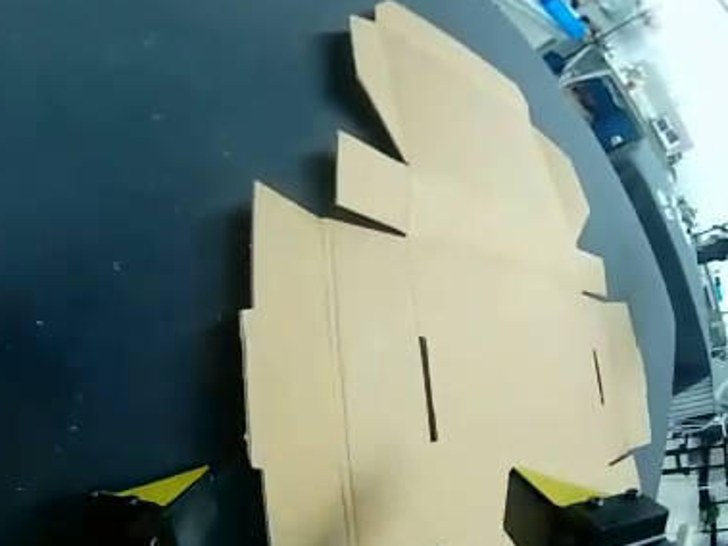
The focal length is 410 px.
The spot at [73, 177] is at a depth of 4.3 inches.
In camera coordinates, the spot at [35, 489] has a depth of 2.8 inches.
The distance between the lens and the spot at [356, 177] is 6.9 inches.
